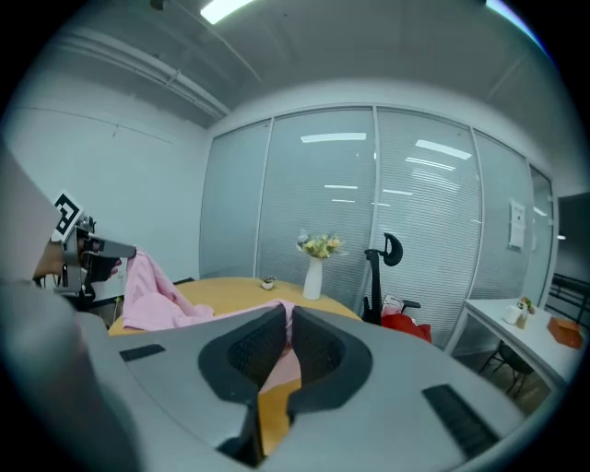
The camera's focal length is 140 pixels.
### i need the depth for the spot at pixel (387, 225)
~97.0 cm

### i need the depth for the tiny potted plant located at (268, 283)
~76.3 cm

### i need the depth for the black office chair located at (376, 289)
~59.2 cm

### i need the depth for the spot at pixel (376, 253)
~72.4 cm

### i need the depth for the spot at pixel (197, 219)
~179.6 cm

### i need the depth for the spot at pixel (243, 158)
~146.6 cm

